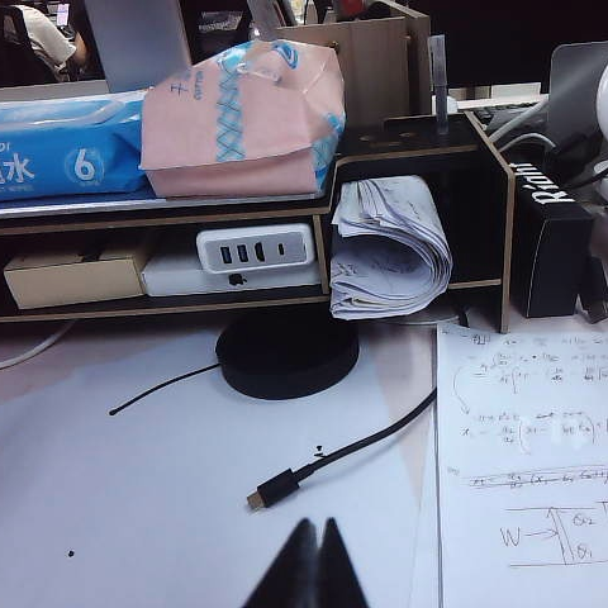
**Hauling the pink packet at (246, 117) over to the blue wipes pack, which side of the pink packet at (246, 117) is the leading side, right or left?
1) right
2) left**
2

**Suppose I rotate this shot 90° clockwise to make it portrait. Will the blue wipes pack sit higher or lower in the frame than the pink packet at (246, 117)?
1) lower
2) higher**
2

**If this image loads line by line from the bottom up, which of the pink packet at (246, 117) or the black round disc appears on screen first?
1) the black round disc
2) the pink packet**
1

